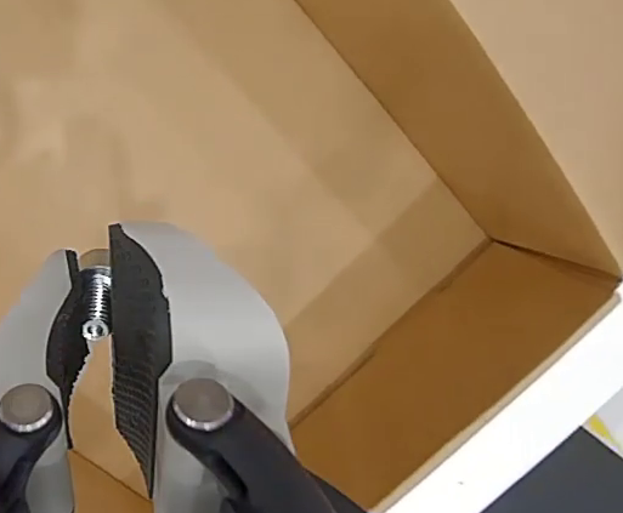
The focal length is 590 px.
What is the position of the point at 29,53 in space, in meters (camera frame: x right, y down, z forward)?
(-0.102, -0.074, 0.192)

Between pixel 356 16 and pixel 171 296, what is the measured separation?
147mm

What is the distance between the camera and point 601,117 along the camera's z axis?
23.2cm

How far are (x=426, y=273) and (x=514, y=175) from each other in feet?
0.226

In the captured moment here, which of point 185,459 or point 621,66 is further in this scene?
point 621,66

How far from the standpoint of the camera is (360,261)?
10.65 inches

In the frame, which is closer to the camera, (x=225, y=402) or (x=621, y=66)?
(x=225, y=402)

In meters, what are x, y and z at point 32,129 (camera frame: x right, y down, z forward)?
(-0.105, -0.048, 0.200)

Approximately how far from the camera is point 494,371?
0.802 ft

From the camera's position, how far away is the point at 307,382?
28.0cm

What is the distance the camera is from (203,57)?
0.712ft

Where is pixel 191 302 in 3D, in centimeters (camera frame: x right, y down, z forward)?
(-2.2, 0.8, 9.8)

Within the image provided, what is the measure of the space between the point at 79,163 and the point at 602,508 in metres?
0.924

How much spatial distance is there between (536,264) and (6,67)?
0.739ft

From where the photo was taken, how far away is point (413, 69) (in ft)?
0.707

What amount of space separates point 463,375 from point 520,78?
115mm

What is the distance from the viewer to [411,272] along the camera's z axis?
282mm

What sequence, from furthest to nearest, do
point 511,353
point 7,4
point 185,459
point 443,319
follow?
point 443,319 → point 511,353 → point 7,4 → point 185,459

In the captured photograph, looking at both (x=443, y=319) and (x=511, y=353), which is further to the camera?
(x=443, y=319)

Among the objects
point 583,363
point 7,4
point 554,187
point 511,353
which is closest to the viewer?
point 7,4

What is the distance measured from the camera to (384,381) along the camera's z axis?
0.271m

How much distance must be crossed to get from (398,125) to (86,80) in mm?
128

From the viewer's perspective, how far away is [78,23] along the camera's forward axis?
0.643 ft
